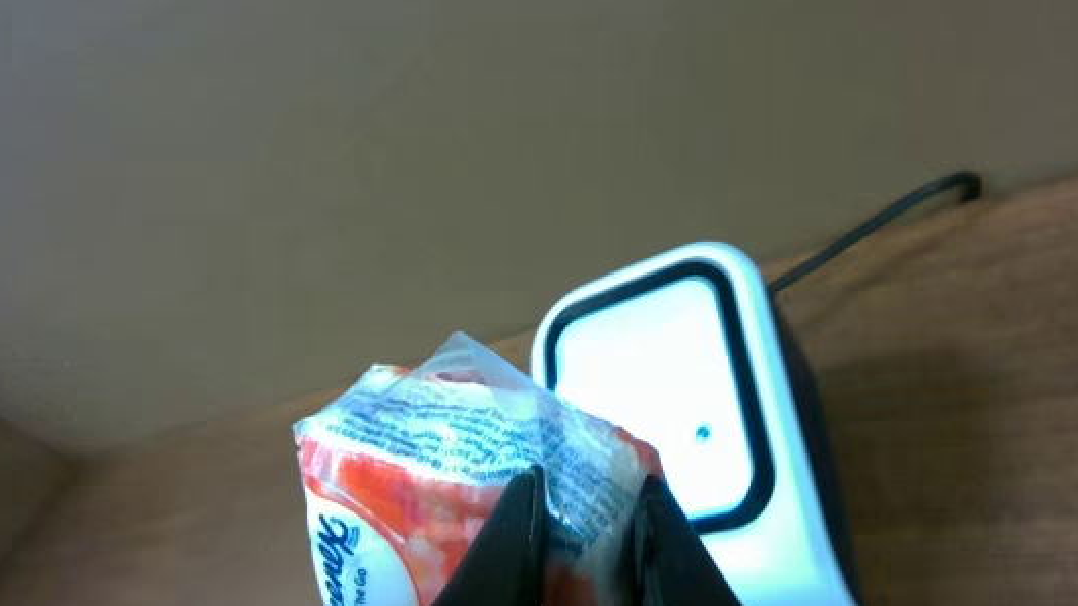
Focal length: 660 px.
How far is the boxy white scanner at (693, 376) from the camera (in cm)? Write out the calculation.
Physical size ≈ 11.6 cm
Opposite edges: (603, 277), (848, 544)
Size in the image = √((848 − 603)² + (544 − 277)²) = 362 px
Distance from the camera = focal length × physical size ÷ size in the image = 660 × 11.6 ÷ 362 = 21.1 cm
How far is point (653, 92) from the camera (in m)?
0.287
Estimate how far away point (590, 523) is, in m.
0.087
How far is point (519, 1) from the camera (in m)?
0.268
